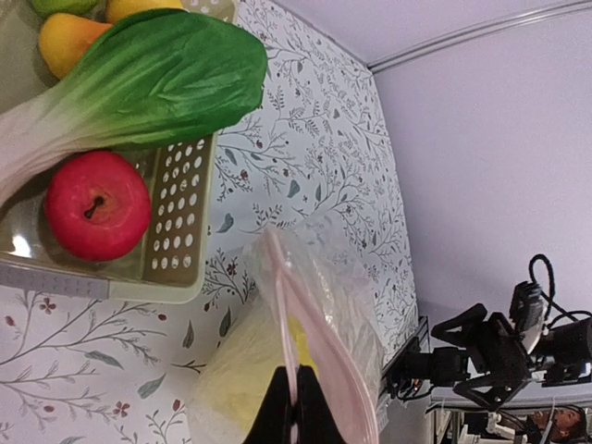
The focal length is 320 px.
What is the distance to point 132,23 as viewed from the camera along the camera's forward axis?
0.514ft

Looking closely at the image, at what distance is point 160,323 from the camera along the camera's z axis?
24.9cm

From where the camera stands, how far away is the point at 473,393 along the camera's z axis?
26.6 centimetres

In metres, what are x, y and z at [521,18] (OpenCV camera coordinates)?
(0.595, -0.518, 0.558)

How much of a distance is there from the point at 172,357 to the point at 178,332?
0.024m

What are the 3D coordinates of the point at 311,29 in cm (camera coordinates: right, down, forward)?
(3.7, -38.5, 56.5)

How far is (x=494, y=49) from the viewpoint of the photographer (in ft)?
2.077

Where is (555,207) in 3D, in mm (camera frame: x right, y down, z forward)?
(630, -24, 577)

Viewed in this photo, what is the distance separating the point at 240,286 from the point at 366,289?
290mm

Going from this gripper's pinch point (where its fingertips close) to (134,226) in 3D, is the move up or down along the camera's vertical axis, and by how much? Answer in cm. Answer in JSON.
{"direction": "up", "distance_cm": 4.7}

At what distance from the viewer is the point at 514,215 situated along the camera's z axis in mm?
644

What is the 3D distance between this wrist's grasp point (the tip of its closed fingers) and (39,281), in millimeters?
129

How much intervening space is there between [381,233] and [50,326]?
0.588m

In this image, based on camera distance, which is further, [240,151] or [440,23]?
[440,23]

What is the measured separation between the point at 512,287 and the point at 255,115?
0.720 m

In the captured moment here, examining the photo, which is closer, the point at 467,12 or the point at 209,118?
the point at 209,118

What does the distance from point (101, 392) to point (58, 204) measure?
152 millimetres

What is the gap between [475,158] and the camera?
0.699 meters

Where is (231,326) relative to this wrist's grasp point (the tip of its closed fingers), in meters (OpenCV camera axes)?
(-0.063, 0.060, 0.215)

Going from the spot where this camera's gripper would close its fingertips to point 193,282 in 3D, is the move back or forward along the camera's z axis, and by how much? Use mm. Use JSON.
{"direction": "forward", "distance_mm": 101}

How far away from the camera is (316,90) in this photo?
1.734 ft

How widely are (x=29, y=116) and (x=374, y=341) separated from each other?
1.888 ft

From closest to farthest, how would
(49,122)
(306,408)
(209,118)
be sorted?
(306,408) < (49,122) < (209,118)

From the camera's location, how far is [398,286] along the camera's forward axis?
670 millimetres

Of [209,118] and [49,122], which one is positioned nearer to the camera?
[49,122]

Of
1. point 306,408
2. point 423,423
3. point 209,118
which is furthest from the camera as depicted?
point 423,423

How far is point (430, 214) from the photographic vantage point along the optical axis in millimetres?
781
